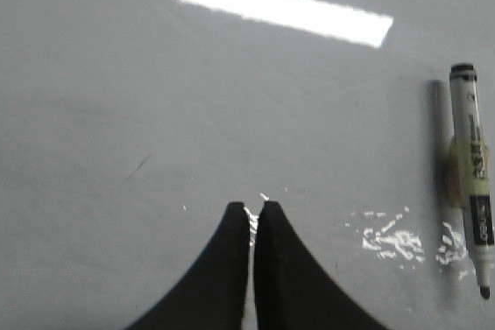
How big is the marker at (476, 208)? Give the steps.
Physical span ≈ 14.5 cm
Opposite edges: (463, 63), (485, 299)
Span in pixels = √((485 - 463)² + (299 - 63)²) = 237 px
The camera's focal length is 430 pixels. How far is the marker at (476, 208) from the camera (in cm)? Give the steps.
Depth = focal length · physical span / span in pixels = 430 · 14.5 / 237 = 26.3 cm
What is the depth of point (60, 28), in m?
0.215
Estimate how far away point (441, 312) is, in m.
0.264
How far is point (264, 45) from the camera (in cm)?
24.8
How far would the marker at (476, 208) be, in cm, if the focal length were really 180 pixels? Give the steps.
Depth = focal length · physical span / span in pixels = 180 · 14.5 / 237 = 11.0 cm
